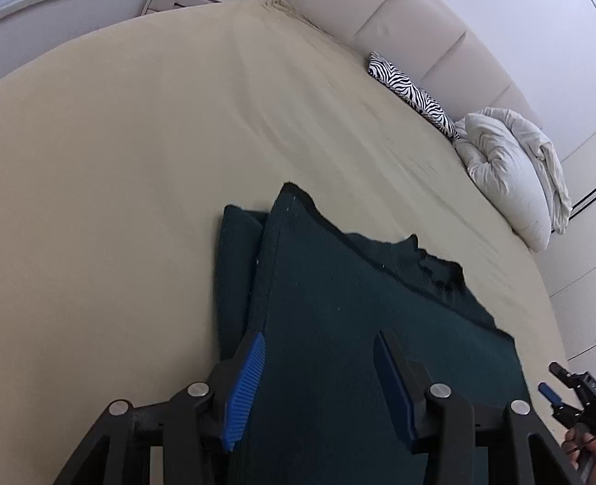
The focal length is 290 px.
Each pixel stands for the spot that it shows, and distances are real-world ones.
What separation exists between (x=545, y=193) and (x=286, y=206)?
4.618 ft

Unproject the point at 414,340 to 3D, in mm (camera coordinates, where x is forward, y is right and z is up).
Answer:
(225, 103, -86)

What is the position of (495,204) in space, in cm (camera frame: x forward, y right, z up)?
(99.2, 83.4, 17.4)

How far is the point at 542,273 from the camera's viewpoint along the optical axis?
1637 mm

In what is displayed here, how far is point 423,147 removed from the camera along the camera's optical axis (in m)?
0.792

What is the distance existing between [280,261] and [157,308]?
0.085 meters

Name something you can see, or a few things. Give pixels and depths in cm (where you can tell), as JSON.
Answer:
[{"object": "bunched white duvet", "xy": [512, 168], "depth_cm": 88.7}, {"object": "padded headboard", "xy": [410, 20]}, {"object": "dark green knit garment", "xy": [341, 311], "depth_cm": 19.5}, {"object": "zebra-print pillow", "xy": [410, 89], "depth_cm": 123.7}, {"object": "beige bed sheet", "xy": [86, 173], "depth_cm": 14.8}]

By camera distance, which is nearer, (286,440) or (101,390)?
(101,390)

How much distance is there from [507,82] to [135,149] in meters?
2.136

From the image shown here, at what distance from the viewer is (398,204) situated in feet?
1.310

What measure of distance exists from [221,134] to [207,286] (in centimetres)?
15.8

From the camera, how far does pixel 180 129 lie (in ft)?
0.732

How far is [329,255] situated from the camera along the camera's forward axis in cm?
22.1

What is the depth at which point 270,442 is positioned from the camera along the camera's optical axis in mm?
118

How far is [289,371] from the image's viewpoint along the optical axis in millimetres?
149

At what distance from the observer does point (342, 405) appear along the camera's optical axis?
0.151 metres

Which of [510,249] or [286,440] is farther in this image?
[510,249]

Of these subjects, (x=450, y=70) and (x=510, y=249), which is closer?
(x=510, y=249)
